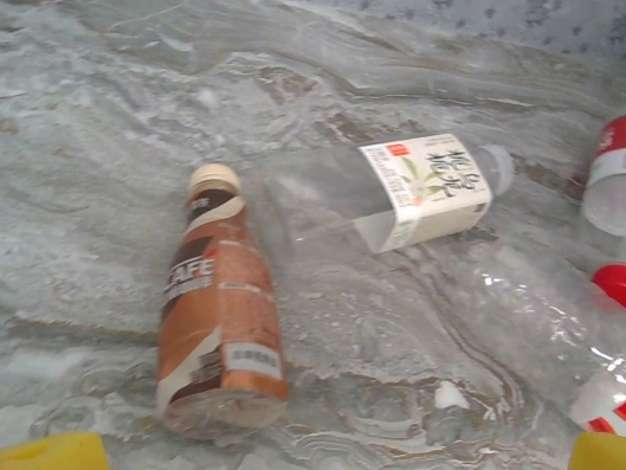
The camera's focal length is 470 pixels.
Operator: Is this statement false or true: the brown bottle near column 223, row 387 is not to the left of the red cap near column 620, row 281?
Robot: False
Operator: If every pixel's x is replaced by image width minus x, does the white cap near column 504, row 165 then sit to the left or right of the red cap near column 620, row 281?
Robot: Right
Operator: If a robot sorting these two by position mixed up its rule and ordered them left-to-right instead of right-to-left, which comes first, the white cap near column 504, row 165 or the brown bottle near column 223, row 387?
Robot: The brown bottle
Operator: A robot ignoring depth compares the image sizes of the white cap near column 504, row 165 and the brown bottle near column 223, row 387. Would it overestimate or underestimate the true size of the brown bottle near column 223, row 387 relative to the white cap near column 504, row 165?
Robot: Overestimate
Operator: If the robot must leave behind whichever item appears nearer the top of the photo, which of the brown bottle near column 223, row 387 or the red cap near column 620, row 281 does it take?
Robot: The brown bottle
